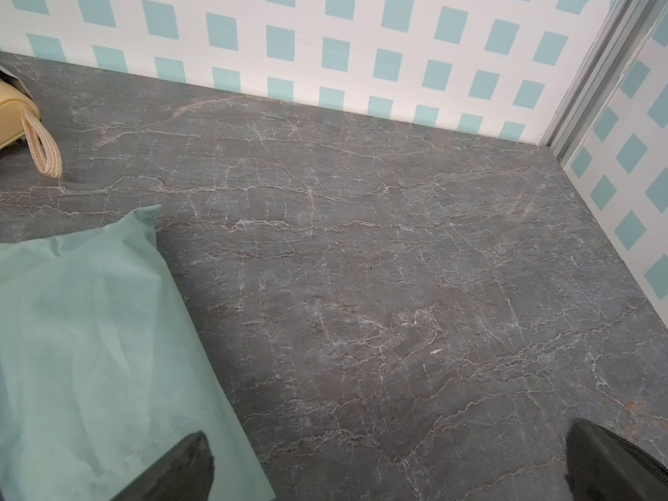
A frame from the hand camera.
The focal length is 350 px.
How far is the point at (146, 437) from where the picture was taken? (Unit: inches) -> The point at (146, 437) sits about 5.5 inches away.
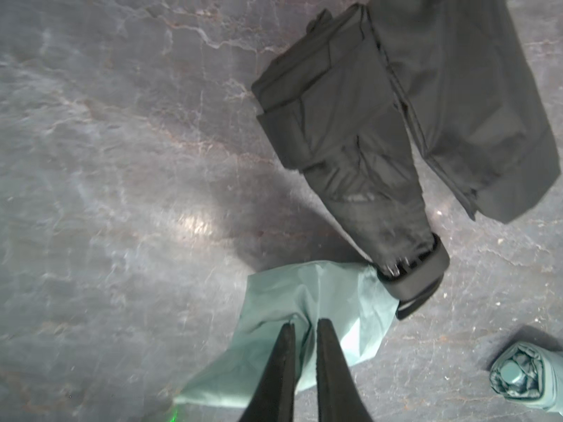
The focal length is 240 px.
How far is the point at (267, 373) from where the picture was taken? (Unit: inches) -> The point at (267, 373) sits about 2.7 inches away.
